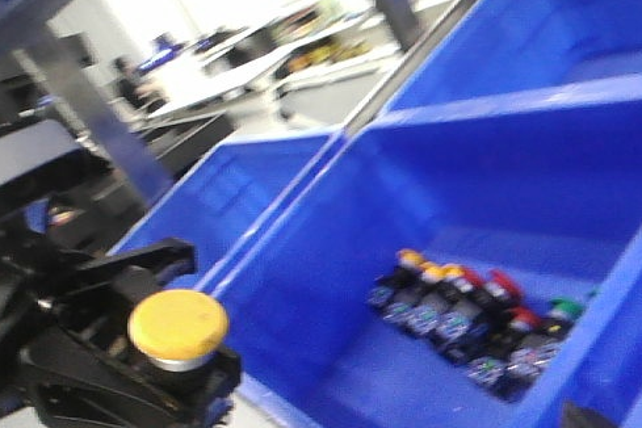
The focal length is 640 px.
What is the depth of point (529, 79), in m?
0.822
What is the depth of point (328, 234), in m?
0.698
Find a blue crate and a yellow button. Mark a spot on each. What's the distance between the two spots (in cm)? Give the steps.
Blue crate: at (231, 197), depth ≈ 107.1 cm
Yellow button: at (179, 324), depth ≈ 26.4 cm
Offset in the image plane ≈ 23.1 cm
Depth offset = 107.1 - 26.4 = 80.7 cm
Total distance = √(offset in the image plane² + depth offset²) = √(23.1² + 80.7²) = 83.9 cm
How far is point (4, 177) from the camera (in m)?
0.281
